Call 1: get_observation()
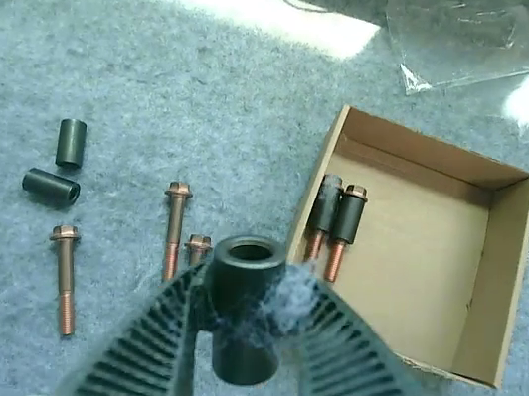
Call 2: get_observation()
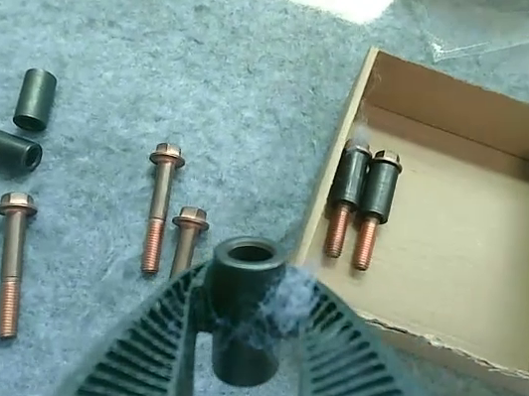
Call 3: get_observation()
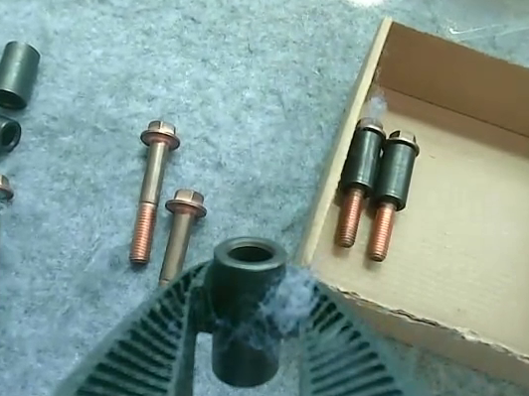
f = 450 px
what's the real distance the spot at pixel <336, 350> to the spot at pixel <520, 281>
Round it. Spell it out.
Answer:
eighteen centimetres
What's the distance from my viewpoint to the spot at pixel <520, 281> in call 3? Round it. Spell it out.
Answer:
twenty-three centimetres
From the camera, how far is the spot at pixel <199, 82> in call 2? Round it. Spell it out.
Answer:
thirty centimetres
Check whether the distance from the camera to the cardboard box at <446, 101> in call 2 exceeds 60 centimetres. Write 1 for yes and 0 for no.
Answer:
0
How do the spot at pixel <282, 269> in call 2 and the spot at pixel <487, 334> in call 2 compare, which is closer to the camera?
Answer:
the spot at pixel <282, 269> in call 2
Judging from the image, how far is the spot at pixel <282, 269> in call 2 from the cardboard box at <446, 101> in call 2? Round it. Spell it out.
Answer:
twenty-two centimetres
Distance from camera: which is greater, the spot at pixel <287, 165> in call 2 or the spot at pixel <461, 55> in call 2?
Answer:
the spot at pixel <461, 55> in call 2
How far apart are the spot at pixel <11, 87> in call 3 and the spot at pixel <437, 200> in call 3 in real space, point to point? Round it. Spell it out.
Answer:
twenty-four centimetres
